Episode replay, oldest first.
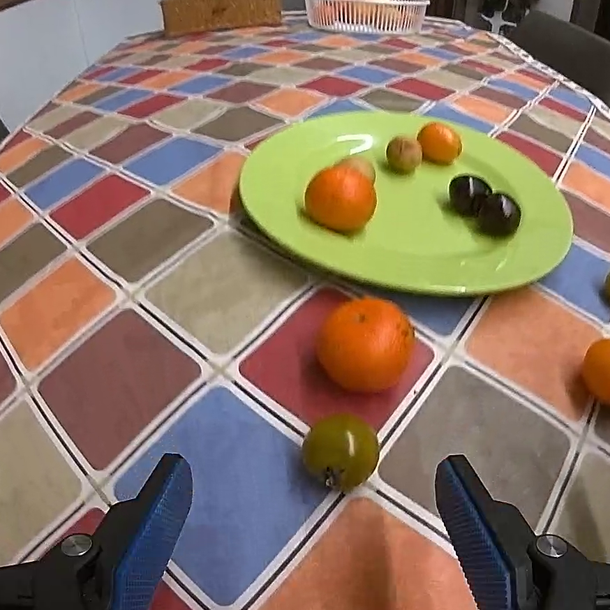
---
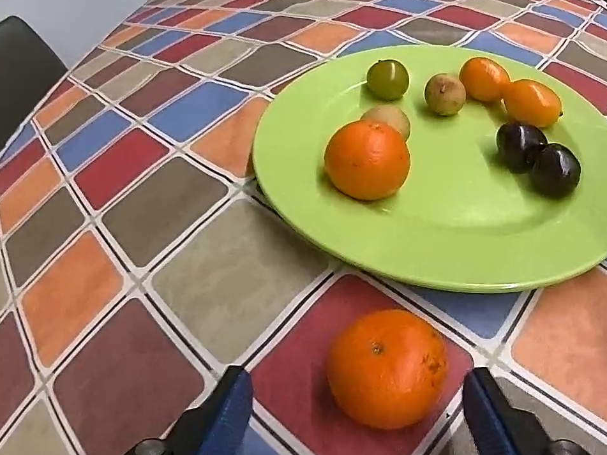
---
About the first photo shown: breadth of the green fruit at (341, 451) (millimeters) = 28
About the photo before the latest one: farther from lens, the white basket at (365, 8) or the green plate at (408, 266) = white basket
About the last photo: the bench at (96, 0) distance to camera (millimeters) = 944
